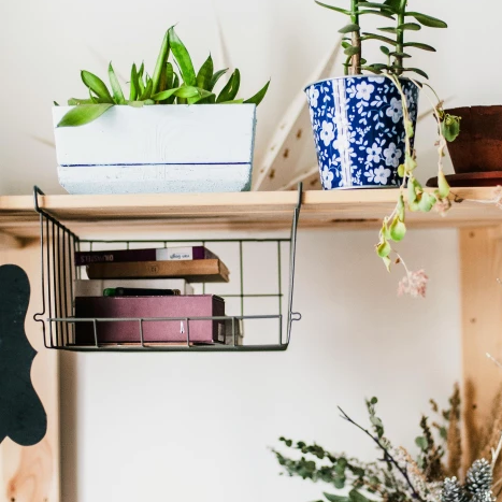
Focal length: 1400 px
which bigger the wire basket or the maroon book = The wire basket
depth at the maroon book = 1.72m
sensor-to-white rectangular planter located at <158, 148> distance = 1.69m
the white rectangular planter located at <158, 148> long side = 0.24m
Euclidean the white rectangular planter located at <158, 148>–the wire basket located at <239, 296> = 0.33m
